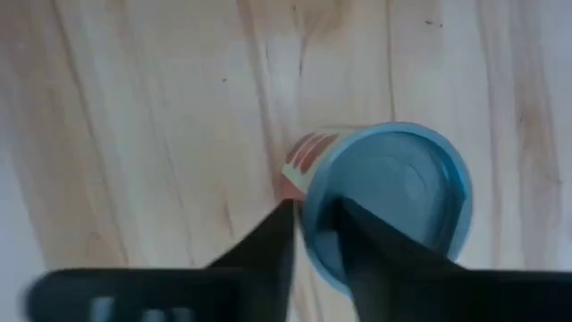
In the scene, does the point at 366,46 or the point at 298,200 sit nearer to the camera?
the point at 298,200

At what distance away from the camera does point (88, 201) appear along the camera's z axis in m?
0.12

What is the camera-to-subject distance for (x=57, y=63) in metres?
0.11

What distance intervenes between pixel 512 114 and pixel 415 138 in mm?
80

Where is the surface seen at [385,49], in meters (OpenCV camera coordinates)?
(0.045, -0.053, 0.132)

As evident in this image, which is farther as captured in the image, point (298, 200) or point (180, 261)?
point (180, 261)

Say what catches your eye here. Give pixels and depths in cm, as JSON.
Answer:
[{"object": "blue-grey-topped can", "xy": [392, 193], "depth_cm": 11.2}]

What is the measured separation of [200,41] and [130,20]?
0.03 meters

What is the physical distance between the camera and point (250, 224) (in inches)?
5.26

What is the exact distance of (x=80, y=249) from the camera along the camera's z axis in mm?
122

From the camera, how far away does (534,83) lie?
5.81 inches

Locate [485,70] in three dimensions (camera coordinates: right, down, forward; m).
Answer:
(0.098, -0.047, 0.142)

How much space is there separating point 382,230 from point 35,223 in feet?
0.45

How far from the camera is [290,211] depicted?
9.0 centimetres

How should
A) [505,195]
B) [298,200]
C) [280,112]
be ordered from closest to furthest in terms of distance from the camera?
[298,200] < [280,112] < [505,195]

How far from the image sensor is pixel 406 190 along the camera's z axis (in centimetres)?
11.3

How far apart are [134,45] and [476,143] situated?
0.543ft

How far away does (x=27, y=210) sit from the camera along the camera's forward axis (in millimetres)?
117
